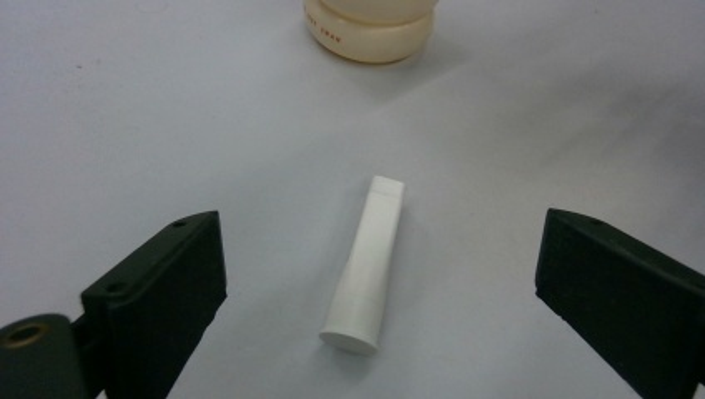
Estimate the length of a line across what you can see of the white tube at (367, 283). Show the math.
True size: about 9.2 cm
Edges: (345, 350), (401, 183)
Size in pixels = sqrt((401 - 345)^2 + (350 - 183)^2) = 176 px
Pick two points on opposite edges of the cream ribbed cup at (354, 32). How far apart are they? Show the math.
True size: about 9.2 cm
Edges: (310, 32), (429, 32)
Size in pixels = 429 - 310 = 119 px
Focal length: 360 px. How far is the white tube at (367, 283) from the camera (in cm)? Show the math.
Depth = focal length * true size / size in pixels = 360 * 9.2 / 176 = 18.8 cm
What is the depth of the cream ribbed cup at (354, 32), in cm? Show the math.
Depth = focal length * true size / size in pixels = 360 * 9.2 / 119 = 27.8 cm
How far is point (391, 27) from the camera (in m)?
0.252
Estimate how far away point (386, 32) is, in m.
0.254
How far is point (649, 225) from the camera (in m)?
0.229
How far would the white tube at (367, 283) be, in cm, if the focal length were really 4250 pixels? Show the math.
Depth = focal length * true size / size in pixels = 4250 * 9.2 / 176 = 222.2 cm
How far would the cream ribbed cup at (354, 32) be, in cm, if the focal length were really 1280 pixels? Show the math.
Depth = focal length * true size / size in pixels = 1280 * 9.2 / 119 = 99.0 cm
